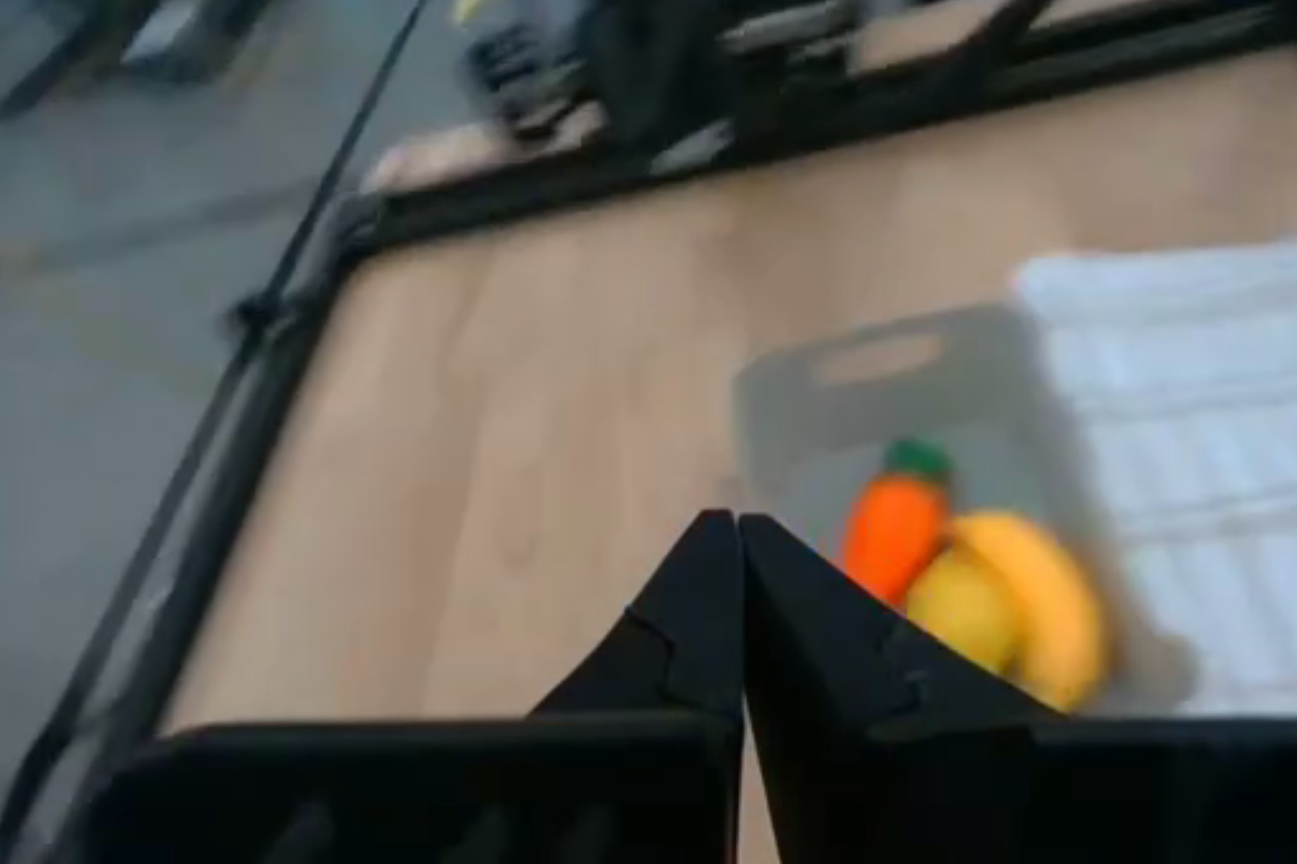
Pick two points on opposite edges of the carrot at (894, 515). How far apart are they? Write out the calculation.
Physical size ≈ 4.1 cm
Endpoints: (861, 493), (941, 547)
Apparent size = sqrt((941 - 861)^2 + (547 - 493)^2) = 97 px
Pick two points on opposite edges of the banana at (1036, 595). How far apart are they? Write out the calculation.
Physical size ≈ 7.9 cm
Endpoints: (1002, 513), (1081, 701)
Apparent size = sqrt((1081 - 1002)^2 + (701 - 513)^2) = 204 px
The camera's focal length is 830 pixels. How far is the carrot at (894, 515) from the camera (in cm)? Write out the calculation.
Distance = focal length * physical size / apparent size = 830 * 4.1 / 97 = 35.1 cm
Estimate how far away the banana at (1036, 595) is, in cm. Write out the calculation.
Distance = focal length * physical size / apparent size = 830 * 7.9 / 204 = 32.1 cm
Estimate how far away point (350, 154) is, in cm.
277.7
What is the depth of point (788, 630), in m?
0.08
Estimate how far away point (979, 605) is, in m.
0.32
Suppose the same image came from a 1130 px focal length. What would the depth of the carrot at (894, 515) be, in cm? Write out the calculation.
Distance = focal length * physical size / apparent size = 1130 * 4.1 / 97 = 47.8 cm
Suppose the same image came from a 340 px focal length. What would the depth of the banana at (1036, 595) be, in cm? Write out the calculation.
Distance = focal length * physical size / apparent size = 340 * 7.9 / 204 = 13.2 cm
